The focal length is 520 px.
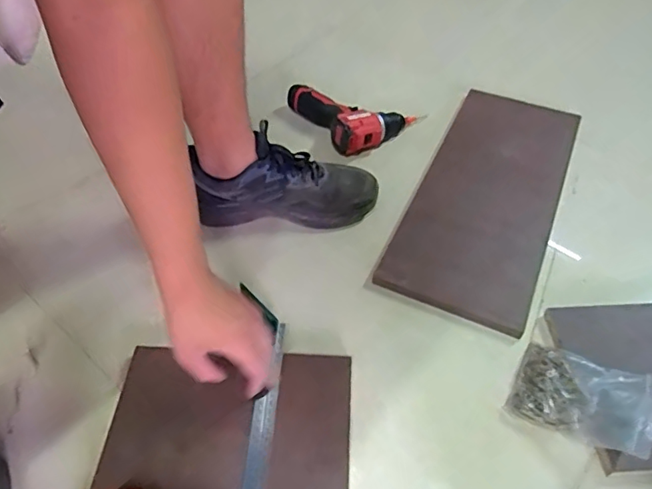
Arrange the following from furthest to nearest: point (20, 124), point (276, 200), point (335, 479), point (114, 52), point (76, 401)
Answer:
point (20, 124) → point (276, 200) → point (76, 401) → point (335, 479) → point (114, 52)

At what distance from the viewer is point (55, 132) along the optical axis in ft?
3.011

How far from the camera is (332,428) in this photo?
22.77 inches

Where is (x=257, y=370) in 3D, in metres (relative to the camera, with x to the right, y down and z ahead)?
(-0.070, 0.129, 0.532)

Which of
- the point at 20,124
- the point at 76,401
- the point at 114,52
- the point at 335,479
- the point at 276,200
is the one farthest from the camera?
the point at 20,124

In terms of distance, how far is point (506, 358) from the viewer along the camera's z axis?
2.129 feet

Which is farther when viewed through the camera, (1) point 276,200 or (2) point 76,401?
(1) point 276,200

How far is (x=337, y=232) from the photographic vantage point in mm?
766

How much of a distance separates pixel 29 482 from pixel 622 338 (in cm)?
71.8

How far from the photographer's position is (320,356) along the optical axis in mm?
629

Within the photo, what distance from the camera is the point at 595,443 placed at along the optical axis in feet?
1.824

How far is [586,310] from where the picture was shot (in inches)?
28.01

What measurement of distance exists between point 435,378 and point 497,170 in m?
0.354

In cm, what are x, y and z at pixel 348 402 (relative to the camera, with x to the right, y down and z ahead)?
(2.6, 18.0, 59.7)

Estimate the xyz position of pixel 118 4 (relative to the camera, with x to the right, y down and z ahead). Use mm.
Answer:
(-143, -165, 358)

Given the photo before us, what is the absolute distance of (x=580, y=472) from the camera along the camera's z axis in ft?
1.832

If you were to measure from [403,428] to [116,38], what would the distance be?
482mm

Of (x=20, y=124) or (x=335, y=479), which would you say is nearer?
(x=335, y=479)

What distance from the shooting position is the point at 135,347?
2.098ft

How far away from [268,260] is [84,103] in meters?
0.346

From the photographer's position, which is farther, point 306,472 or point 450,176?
point 450,176

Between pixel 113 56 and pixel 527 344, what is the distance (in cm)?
55.6

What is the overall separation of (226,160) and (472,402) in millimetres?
430
